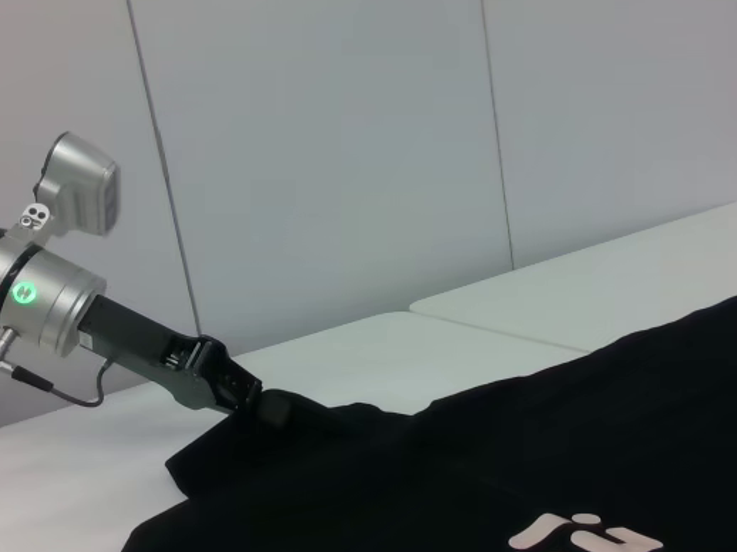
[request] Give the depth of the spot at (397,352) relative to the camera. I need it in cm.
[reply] 76.5
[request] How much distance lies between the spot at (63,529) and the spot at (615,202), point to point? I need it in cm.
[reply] 80.4
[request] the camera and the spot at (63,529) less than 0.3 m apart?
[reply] no
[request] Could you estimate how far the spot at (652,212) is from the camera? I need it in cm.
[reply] 113.1
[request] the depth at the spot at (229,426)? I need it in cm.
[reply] 57.8
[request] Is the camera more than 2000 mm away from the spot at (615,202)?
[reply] no
